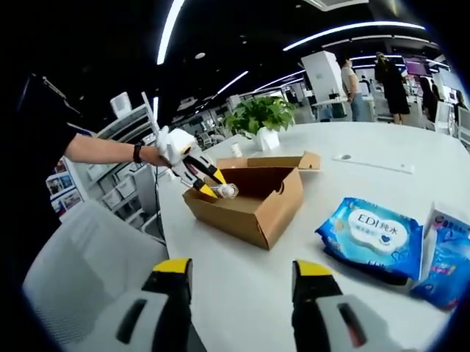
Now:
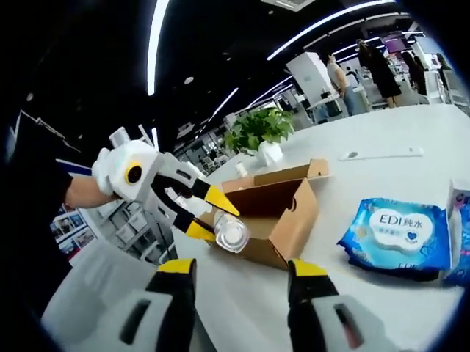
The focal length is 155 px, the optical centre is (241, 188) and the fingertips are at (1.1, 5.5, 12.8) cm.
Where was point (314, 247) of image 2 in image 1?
[294, 231]
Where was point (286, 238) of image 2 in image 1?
[270, 218]
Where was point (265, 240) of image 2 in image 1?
[250, 215]
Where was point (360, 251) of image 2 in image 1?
[335, 241]
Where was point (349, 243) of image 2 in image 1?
[326, 232]
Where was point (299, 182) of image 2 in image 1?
[290, 170]
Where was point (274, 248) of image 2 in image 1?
[257, 223]
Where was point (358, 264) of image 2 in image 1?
[332, 254]
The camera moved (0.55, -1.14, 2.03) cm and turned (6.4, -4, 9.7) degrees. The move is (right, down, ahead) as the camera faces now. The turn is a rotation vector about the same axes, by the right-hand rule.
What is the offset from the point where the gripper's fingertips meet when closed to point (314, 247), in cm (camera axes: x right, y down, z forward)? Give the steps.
In image 1: (294, 231)
Lens distortion: too large to triangulate
Depth by eye: about 24.2 cm
Right of the camera: about 13.1 cm
Down from the camera: about 10.6 cm
From the fingertips = (right, down, depth) - fingertips = (13.1, 10.6, 24.2) - (1.1, 5.5, 12.8) = (12.0, 5.1, 11.4) cm
If I closed now, would that point be between the fingertips? no
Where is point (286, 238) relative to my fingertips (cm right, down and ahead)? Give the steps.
In image 1: (270, 218)
Lens distortion: small
Without the rotation = (270, 218) rotated by (-6.4, 4, -9.7) degrees = (289, 230)
Disparity in y = 230 - 238 = -8 px, too small to triangulate
Depth by eye: about 22.1 cm
Right of the camera: about 6.8 cm
Down from the camera: about 7.6 cm
From the fingertips = (right, down, depth) - fingertips = (6.8, 7.6, 22.1) - (1.1, 5.5, 12.8) = (5.7, 2.1, 9.3) cm
If I closed now, would that point be between the fingertips? no
